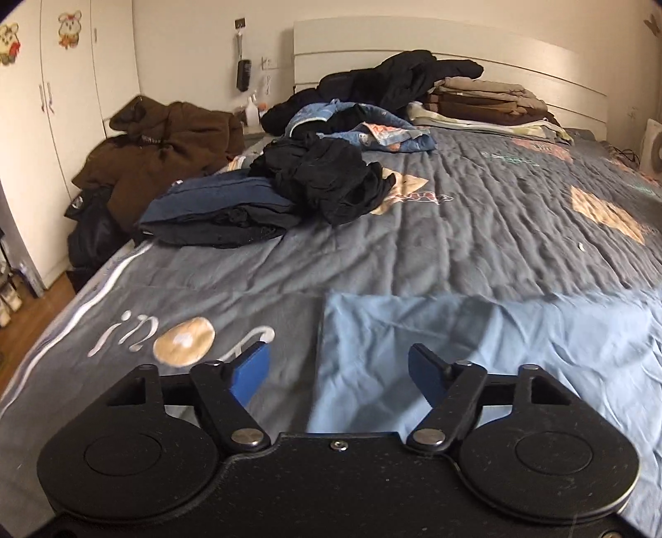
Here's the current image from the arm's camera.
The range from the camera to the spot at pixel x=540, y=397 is 7.6 centimeters.
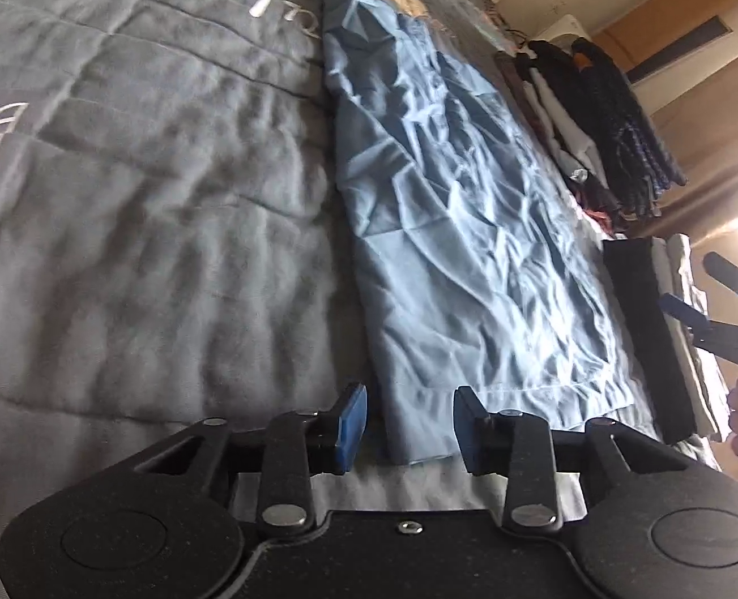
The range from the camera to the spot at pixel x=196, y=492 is 6.5 centimeters.
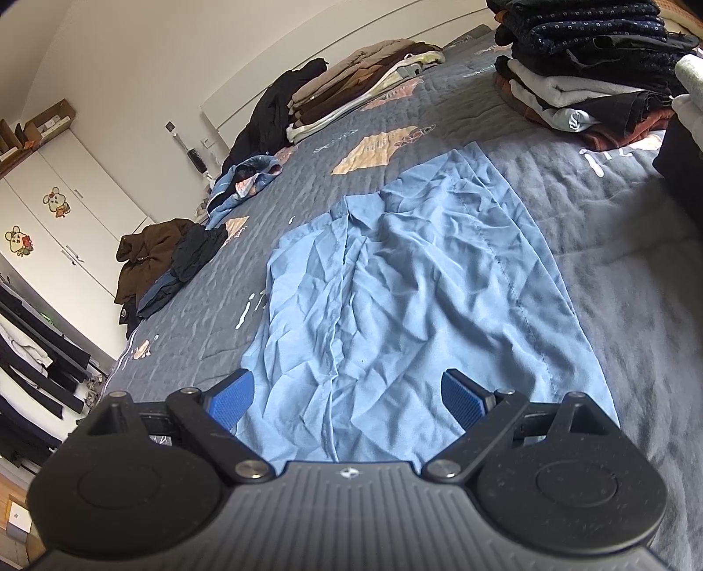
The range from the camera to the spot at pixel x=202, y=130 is 176.6 centimeters.
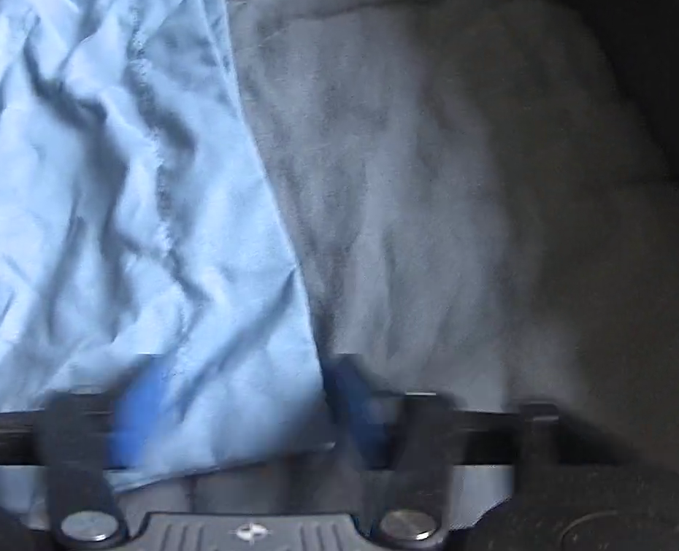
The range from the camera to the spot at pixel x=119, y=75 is 22.1 centimeters.
